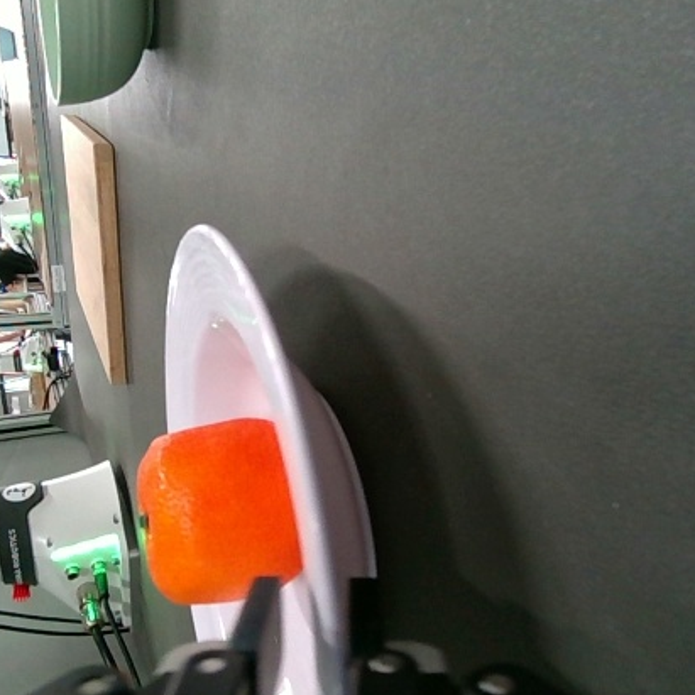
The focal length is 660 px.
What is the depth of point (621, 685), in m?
0.12
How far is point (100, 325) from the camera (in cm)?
69.7
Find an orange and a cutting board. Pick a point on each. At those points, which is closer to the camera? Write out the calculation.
Orange: at (213, 497), depth ~ 19.9 cm
Cutting board: at (90, 154), depth ~ 59.4 cm
Compare the depths: 19.9 < 59.4
Closer: orange
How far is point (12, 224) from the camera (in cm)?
234.1
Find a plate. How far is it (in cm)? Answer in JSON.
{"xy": [229, 371], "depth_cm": 26.0}
